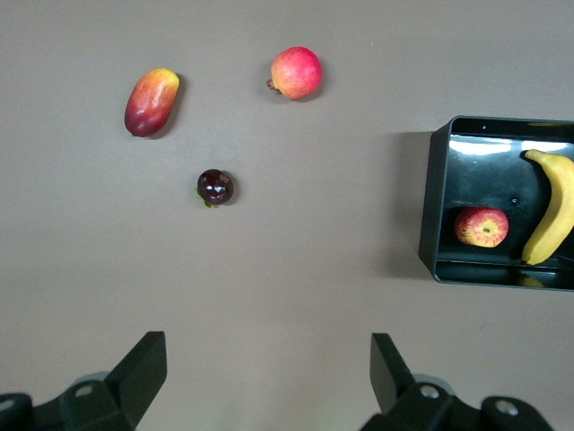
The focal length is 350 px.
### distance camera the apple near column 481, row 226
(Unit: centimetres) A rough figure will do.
53 cm

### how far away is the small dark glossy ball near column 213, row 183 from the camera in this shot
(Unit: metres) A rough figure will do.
0.57 m

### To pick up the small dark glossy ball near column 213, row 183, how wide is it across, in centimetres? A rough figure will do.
6 cm

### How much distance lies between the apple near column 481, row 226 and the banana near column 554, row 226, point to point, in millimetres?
128 mm

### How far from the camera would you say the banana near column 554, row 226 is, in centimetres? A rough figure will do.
55 cm

